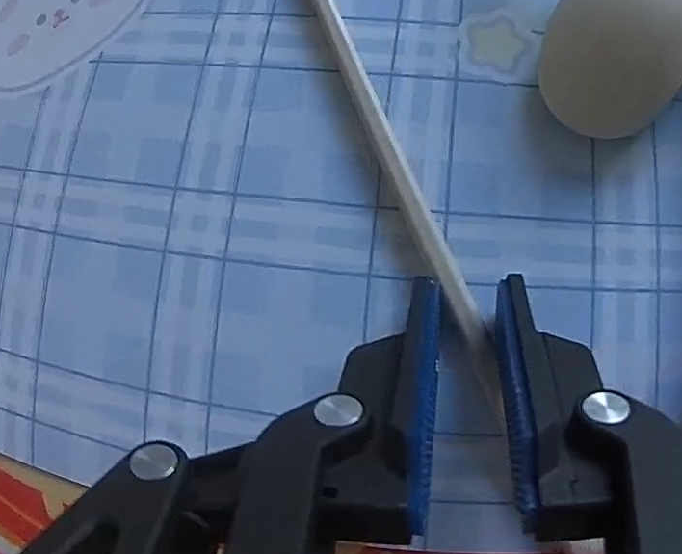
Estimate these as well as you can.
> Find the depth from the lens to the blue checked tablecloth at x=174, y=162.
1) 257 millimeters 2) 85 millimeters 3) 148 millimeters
3
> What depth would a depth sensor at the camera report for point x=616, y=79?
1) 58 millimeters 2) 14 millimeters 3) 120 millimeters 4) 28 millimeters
3
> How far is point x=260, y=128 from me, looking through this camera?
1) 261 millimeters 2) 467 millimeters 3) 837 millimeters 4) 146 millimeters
4
